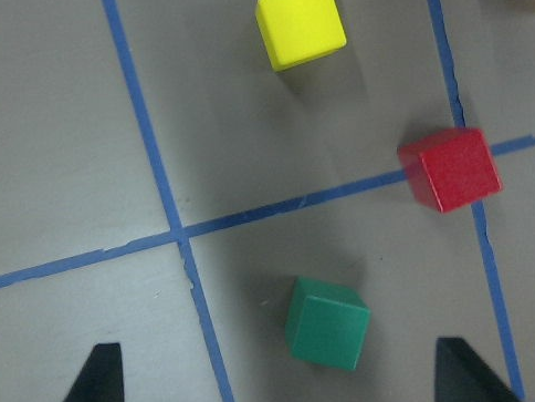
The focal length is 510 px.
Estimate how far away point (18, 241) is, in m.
0.41
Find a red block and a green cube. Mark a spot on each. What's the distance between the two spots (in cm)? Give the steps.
Red block: at (449, 165), depth: about 36.3 cm
Green cube: at (328, 317), depth: about 36.8 cm
Offset across the image: about 13.8 cm
Depth offset = 36.8 - 36.3 = 0.5 cm
Straight-line distance = sqrt(offset across the image^2 + depth offset^2) = sqrt(13.8^2 + 0.5^2) = 13.8 cm
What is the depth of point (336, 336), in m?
0.37
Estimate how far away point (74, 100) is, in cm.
40.0
